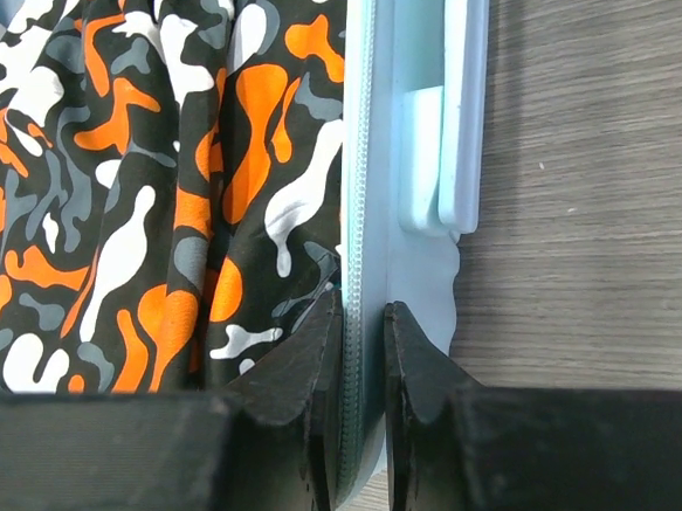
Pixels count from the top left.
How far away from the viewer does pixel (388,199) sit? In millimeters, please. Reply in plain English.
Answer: Pixel (388,199) is at a depth of 138 millimeters.
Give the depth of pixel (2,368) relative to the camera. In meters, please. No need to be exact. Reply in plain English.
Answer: Relative to the camera, pixel (2,368) sits at a depth of 0.26 meters.
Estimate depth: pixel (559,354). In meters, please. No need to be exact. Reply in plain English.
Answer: Measured from the camera, pixel (559,354) is 0.21 meters away.
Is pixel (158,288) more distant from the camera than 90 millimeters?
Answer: yes
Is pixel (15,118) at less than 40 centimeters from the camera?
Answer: yes
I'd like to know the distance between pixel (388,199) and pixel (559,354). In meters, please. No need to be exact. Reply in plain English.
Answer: The distance separating pixel (388,199) and pixel (559,354) is roughly 0.12 meters.
